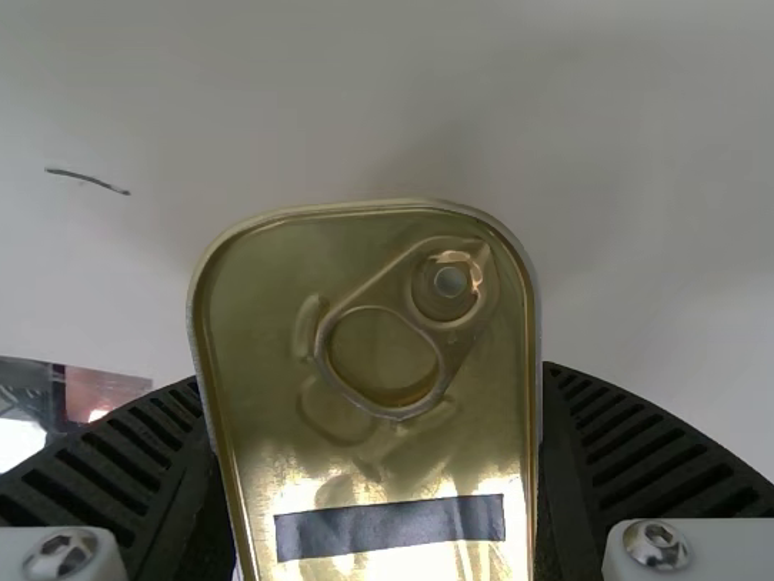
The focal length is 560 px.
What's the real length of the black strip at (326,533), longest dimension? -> It measures roughly 1.5 inches.
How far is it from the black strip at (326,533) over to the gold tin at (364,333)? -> About 1.4 inches apart.
